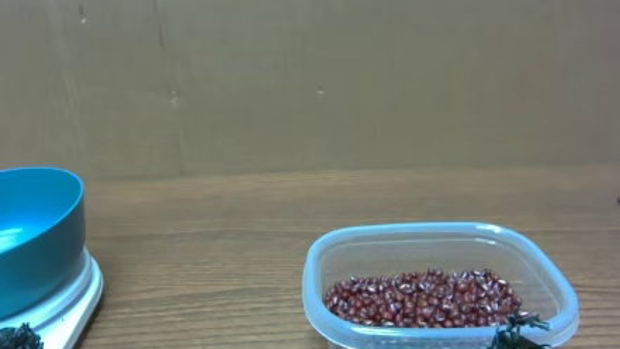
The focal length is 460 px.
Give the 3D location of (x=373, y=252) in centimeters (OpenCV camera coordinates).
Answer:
(4.7, 5.9, 34.9)

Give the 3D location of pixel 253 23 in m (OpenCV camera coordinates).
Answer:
(-0.069, -0.182, 0.552)

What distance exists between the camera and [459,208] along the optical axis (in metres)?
0.526

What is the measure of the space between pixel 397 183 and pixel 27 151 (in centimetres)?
51.8

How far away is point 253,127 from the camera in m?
0.608

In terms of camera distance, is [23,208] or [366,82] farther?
[366,82]

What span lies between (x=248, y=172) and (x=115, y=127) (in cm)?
19.2

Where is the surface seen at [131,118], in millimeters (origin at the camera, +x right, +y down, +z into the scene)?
(-242, -75, 601)

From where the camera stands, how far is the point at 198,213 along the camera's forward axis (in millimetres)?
535

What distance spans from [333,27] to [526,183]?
11.76 inches

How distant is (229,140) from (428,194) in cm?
26.4

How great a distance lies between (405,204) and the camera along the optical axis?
53.7 cm

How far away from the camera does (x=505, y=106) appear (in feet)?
1.962

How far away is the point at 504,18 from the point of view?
0.553m

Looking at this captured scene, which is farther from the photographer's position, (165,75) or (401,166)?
(401,166)

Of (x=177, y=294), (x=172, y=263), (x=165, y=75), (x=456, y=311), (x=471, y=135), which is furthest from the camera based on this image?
(x=471, y=135)

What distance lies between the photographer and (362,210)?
0.530 metres

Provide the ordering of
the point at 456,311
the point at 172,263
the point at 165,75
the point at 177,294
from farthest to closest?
the point at 165,75
the point at 172,263
the point at 177,294
the point at 456,311

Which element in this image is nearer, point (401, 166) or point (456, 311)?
point (456, 311)

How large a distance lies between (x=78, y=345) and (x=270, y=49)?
1.276 ft

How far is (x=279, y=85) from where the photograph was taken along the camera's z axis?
585 millimetres

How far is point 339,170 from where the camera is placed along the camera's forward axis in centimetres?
63.3

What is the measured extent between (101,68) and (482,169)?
0.514 metres
